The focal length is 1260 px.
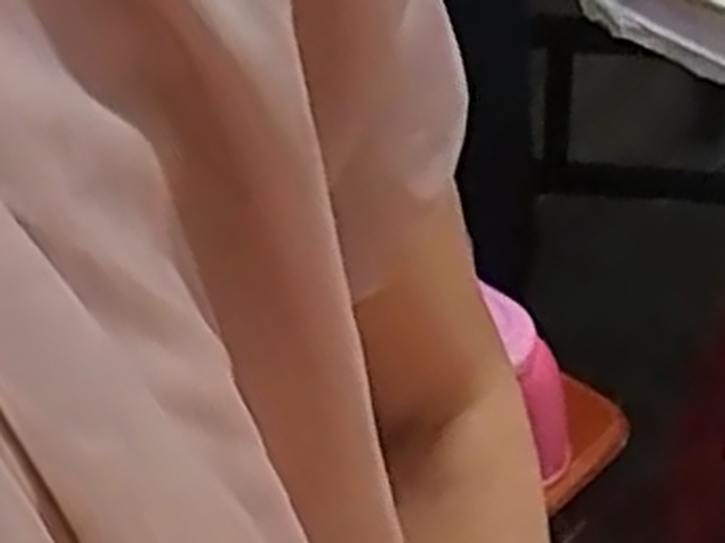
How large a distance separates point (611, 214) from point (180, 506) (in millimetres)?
1720

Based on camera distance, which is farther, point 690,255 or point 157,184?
point 690,255

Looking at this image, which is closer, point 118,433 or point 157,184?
point 118,433

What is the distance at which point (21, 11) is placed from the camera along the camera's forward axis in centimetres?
23.0

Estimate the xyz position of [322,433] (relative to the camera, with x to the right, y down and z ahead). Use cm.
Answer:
(-1.0, 4.2, 32.7)

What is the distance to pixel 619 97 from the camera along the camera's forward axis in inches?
79.43

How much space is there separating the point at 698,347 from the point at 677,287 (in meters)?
0.097

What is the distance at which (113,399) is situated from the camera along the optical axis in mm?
228

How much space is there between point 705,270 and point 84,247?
1683 mm

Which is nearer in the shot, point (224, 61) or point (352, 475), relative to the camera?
point (224, 61)

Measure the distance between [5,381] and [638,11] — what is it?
1089 millimetres

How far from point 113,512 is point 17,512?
0.019 metres

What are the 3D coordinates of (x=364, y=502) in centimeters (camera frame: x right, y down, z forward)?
(0.1, 6.5, 35.4)

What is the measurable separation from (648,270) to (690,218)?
101 mm

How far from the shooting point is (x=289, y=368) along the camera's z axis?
30.9 cm

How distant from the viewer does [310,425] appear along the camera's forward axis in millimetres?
323

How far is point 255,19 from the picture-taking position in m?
0.250

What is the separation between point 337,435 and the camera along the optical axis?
0.329 m

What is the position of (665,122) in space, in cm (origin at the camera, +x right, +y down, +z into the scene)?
(47.6, -23.6, 195.0)

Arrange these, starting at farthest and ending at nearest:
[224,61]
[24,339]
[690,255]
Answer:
[690,255] → [224,61] → [24,339]

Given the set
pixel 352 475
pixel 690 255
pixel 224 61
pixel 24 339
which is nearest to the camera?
pixel 24 339

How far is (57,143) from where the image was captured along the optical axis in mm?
227

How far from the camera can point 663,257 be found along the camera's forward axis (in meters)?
1.856
